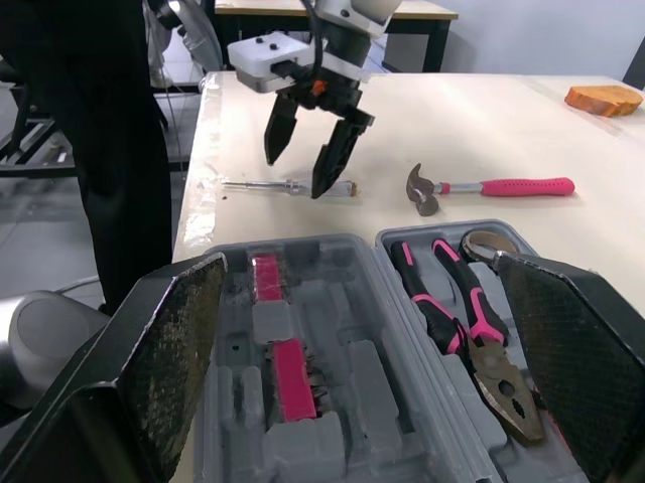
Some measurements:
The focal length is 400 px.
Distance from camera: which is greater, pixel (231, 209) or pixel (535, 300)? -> Pixel (231, 209) lies farther out.
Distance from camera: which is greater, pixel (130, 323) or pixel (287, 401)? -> Pixel (287, 401) lies farther out.
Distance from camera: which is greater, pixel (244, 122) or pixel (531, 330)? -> Pixel (244, 122) lies farther out.
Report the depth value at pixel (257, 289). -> Somewhere near 258 mm.
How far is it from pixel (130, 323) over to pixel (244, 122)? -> Around 482 mm.
